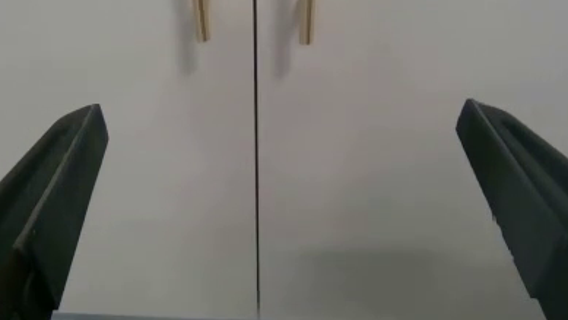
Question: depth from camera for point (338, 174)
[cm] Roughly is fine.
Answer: Estimated at 50 cm.

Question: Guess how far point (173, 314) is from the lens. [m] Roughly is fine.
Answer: Estimated at 0.70 m.

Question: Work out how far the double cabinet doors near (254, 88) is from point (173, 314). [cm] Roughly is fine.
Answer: 42 cm

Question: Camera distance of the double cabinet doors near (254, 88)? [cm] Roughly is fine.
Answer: I'd say 43 cm.

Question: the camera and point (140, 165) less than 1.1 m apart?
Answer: Yes.

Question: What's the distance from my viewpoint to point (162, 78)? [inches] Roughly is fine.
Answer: I'd estimate 16 in.

